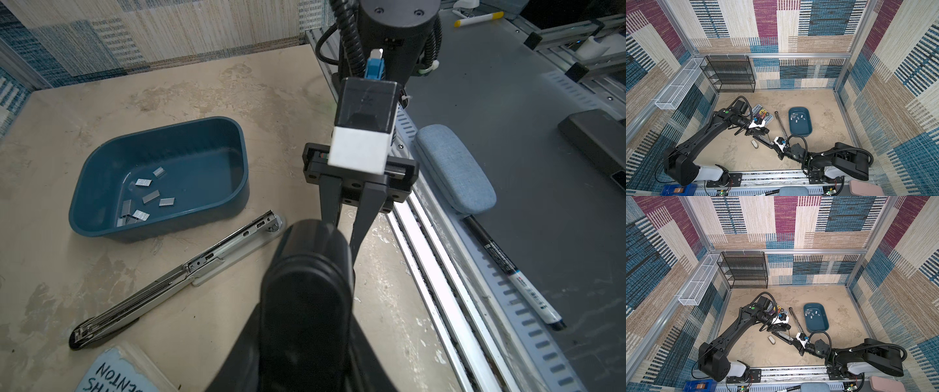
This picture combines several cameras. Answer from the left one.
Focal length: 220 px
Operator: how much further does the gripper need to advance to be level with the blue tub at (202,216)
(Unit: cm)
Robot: 20.7 cm.
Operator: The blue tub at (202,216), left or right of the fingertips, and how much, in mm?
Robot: Left by 138 mm.
